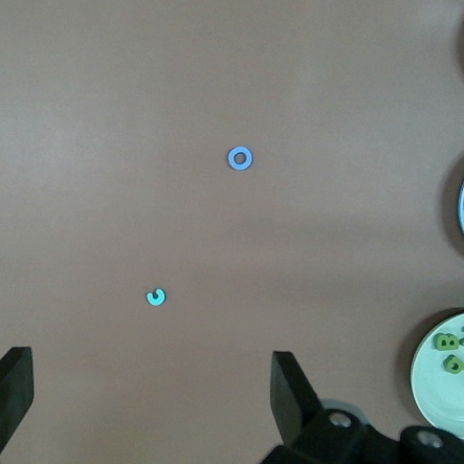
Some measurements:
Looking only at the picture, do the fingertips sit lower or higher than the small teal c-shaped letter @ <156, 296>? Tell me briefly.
In the picture, the fingertips appear lower than the small teal c-shaped letter @ <156, 296>.
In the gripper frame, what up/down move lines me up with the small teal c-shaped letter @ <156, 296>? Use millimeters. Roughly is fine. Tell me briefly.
Move the gripper 94 mm down.
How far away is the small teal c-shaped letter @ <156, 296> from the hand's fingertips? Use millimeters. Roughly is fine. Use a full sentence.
Distance from the claw tips to the small teal c-shaped letter @ <156, 296> is estimated at 441 mm.
